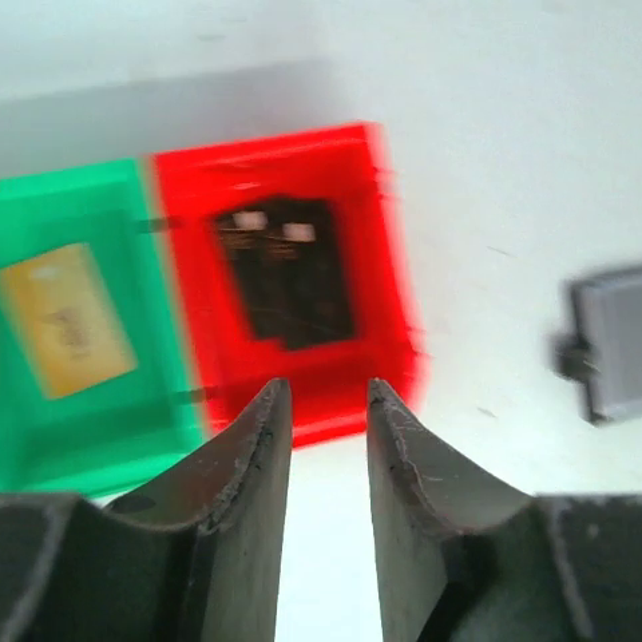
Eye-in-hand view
Prompt: If I pad the canvas so the card near [64, 320] ends up centred, which side needs the extra padding, right or left? Format: JSON
Response: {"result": "left"}

Prompt: If the card near [64, 320] gets towed away from the middle of the image, which side goes first, right or left? Format: JSON
Response: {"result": "left"}

